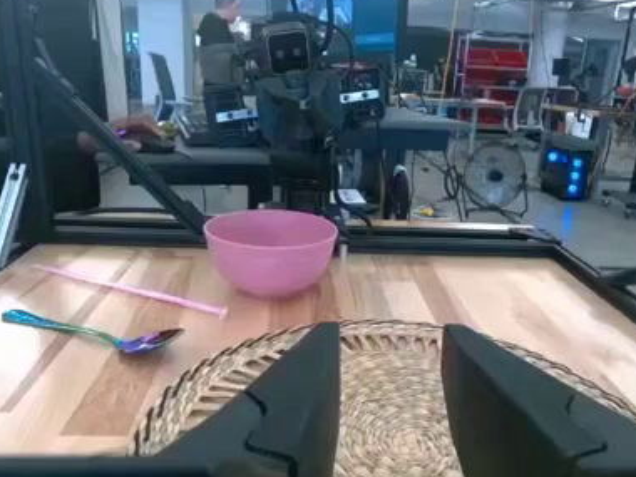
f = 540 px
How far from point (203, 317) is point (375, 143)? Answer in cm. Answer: Estimated: 77.9 centimeters.
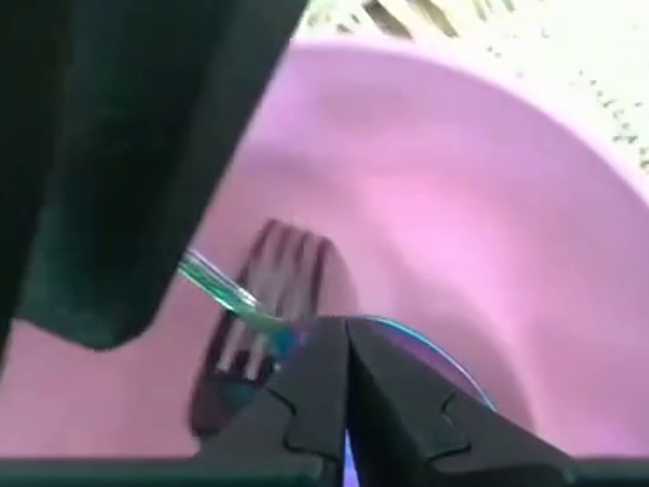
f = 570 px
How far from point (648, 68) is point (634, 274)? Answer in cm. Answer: Estimated: 11.1 centimeters.
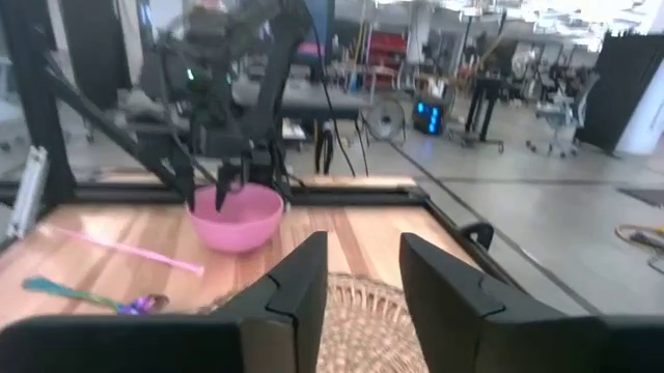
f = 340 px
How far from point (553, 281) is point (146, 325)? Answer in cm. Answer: Estimated: 253.5 centimeters.
